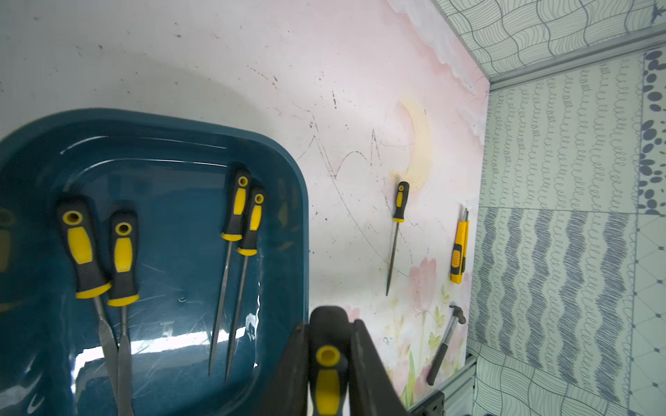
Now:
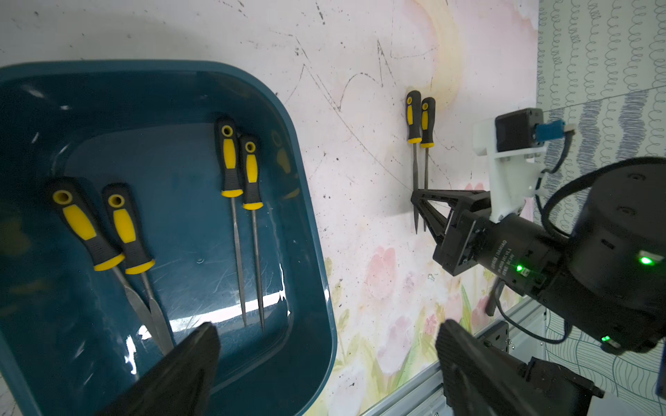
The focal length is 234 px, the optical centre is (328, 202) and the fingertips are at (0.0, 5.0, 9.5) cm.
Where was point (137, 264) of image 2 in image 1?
[122, 296]
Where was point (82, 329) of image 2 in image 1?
[39, 362]
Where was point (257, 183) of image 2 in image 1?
[256, 232]
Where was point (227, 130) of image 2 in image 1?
[243, 180]
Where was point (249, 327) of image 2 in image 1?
[212, 377]
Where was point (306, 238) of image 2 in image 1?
[290, 290]
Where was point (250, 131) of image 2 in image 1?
[262, 184]
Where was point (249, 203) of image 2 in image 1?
[244, 249]
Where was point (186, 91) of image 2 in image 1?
[217, 143]
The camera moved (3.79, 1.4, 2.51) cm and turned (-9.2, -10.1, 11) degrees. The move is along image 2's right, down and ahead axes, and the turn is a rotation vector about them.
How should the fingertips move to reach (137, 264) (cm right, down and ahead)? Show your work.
Match in image 1: (122, 296)
Lens distortion: small
Without the rotation = (122, 296) rotated by (9.2, 10.1, -11) degrees = (208, 274)
Parallax in x = 208 − 137 = 71 px
Pixels from centre = 208 − 328 = -120 px
Depth = (focal length × move right − pixels from centre × move ahead) ÷ parallax = (234 × 3.79 − (-120) × 2.51) ÷ 71 = (886.86 − (-301.2)) ÷ 71 = 1188.06 ÷ 71 = 16.7 cm
Right of the camera ≈ -13.6 cm
Down from the camera ≈ 4.2 cm
From the fingertips = (right, down, depth) − fingertips = (-13.6, 4.2, 16.7) − (0.0, 5.0, 9.5) = (-13.6, -0.8, 7.2) cm
Is that point where the fingertips would close? no
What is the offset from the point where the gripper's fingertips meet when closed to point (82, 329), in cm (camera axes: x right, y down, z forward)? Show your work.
Match in image 1: (39, 362)
Lens distortion: small
Without the rotation = (39, 362) rotated by (9.2, 10.1, -11) degrees = (167, 329)
Parallax in x = 167 − 82 = 85 px
Pixels from centre = 167 − 328 = -161 px
Depth = (focal length × move right − pixels from centre × move ahead) ÷ parallax = (234 × 3.79 − (-161) × 2.51) ÷ 85 = (886.86 − (-404.11)) ÷ 85 = 1290.97 ÷ 85 = 15.2 cm
Right of the camera ≈ -16.0 cm
Down from the camera ≈ 7.7 cm
From the fingertips = (right, down, depth) − fingertips = (-16.0, 7.7, 15.2) − (0.0, 5.0, 9.5) = (-16.0, 2.7, 5.7) cm
Is that point where the fingertips would close? no
